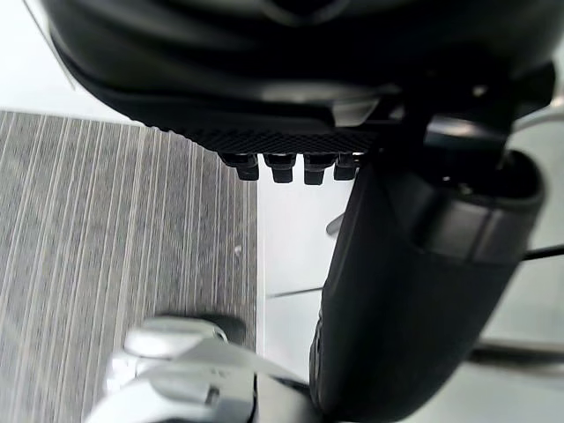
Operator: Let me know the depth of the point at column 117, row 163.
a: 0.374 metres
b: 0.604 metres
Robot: b
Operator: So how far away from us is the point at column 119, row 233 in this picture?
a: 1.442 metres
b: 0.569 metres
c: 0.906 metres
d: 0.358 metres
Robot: b
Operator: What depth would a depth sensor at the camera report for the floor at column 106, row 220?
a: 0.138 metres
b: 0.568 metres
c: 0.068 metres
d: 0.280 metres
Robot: b
